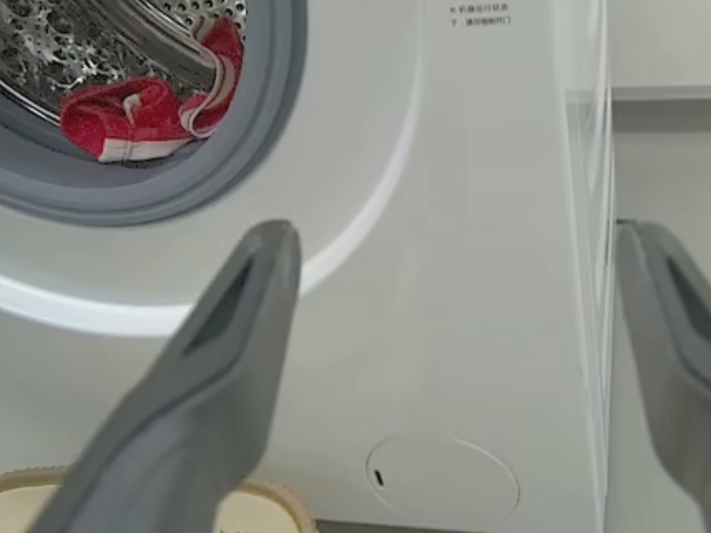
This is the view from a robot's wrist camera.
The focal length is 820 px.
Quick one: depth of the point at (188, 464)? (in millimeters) 73 mm
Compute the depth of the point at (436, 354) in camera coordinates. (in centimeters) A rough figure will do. 48 cm
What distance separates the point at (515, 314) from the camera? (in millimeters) 446 mm
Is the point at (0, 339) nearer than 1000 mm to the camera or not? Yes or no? yes
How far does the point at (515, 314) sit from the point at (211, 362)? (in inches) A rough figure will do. 15 in
